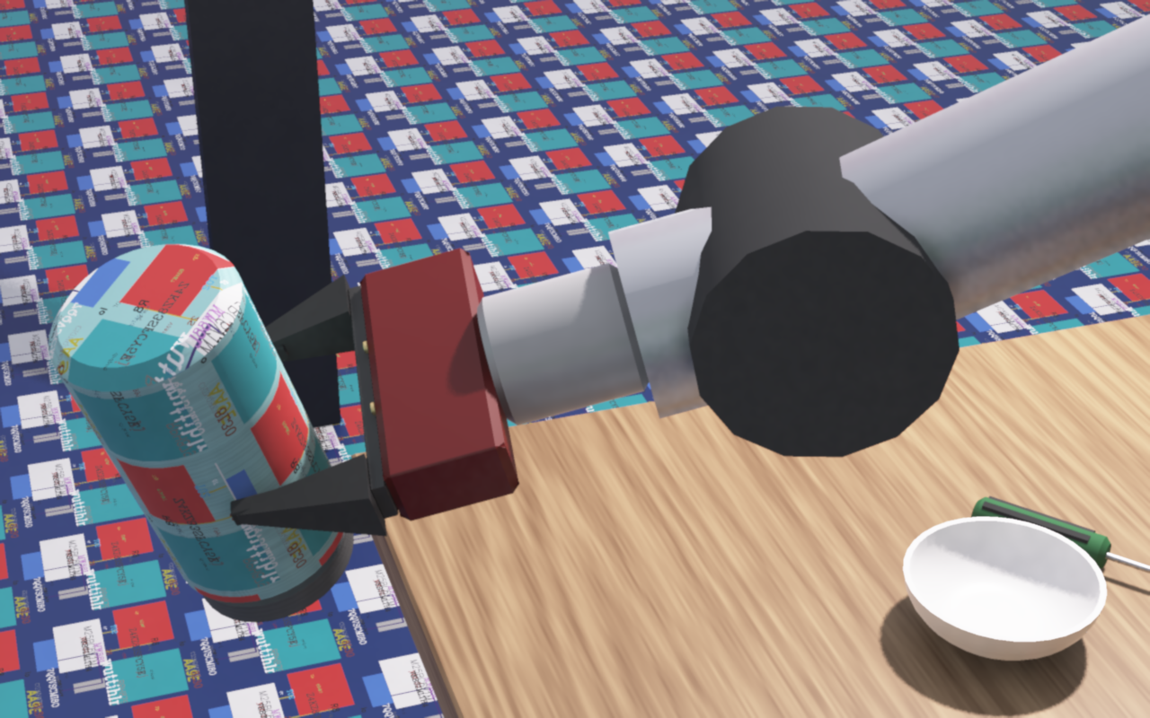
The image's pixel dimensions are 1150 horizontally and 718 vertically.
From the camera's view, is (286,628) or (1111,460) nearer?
(1111,460)

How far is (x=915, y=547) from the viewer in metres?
0.99

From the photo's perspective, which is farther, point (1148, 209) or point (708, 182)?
point (708, 182)

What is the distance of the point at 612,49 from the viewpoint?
3.50 m

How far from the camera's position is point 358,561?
7.166ft

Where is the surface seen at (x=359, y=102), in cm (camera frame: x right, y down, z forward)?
(-37.3, -44.5, 328.2)

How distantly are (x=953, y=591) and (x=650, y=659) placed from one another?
0.17 m

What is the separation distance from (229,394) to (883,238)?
241mm

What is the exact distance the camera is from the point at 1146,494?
3.583 feet

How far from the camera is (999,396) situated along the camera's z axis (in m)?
1.18

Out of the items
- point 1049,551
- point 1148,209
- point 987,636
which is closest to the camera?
point 1148,209

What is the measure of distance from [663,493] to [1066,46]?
267.7 centimetres

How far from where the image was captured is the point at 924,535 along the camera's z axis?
1002 millimetres

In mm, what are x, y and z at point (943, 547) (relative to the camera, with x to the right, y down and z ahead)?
(197, 101, 1012)

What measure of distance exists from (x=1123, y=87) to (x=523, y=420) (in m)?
0.25

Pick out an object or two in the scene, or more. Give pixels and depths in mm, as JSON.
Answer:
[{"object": "bowl", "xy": [1004, 587], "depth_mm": 1010}]

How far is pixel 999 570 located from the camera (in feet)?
3.33

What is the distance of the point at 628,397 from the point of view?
8.163ft
